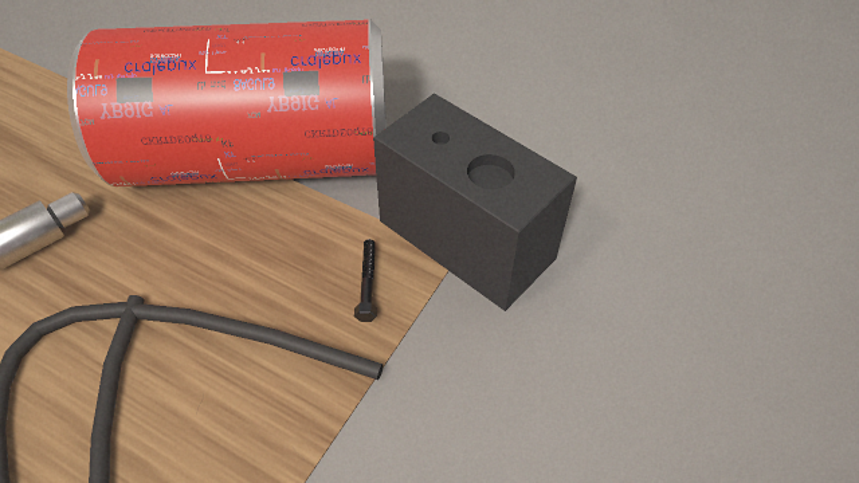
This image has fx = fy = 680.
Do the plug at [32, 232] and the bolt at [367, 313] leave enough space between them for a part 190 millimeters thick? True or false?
False.

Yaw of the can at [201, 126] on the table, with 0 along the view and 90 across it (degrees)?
86 deg.

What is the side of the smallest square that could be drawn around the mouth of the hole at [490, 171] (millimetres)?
17 millimeters.

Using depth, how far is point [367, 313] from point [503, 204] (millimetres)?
68 millimeters.

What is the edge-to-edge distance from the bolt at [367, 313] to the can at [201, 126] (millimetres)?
30 millimeters.

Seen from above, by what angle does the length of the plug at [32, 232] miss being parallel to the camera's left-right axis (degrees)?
41 deg.

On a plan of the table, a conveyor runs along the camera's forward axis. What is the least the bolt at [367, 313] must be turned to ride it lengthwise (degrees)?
1 deg.

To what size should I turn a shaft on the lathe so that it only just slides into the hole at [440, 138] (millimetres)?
7 millimeters.

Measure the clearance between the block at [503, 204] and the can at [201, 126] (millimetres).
6 millimeters.

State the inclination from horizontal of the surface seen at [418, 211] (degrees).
90 deg.

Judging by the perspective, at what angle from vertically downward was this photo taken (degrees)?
38 deg.

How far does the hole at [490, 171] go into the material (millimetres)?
5 millimeters.

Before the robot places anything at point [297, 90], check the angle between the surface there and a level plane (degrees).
43 deg.

